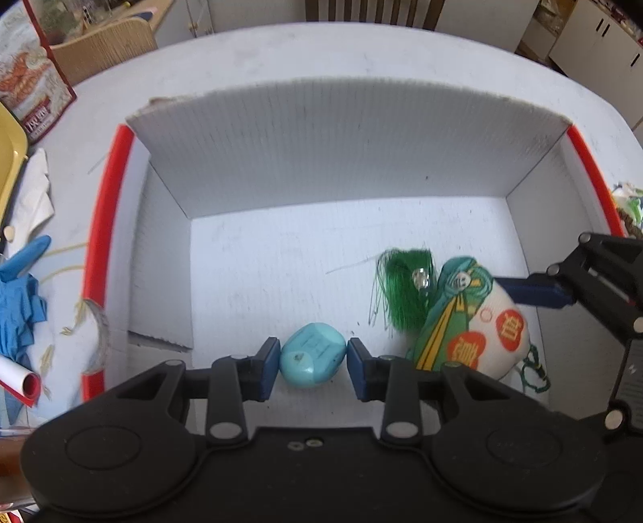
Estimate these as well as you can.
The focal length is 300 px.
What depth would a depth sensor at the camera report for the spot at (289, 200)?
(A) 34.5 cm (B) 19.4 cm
B
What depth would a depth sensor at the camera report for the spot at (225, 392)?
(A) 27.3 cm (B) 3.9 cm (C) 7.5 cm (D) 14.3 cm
C
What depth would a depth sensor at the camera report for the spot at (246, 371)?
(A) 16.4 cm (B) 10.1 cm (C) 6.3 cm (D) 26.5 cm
B
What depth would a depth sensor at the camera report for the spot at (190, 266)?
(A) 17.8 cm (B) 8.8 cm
A
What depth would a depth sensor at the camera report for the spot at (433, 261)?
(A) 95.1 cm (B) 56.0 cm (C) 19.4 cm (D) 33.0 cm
C
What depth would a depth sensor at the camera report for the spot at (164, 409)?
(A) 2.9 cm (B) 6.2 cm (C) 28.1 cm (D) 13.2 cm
B
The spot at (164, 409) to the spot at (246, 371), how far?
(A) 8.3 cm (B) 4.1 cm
B
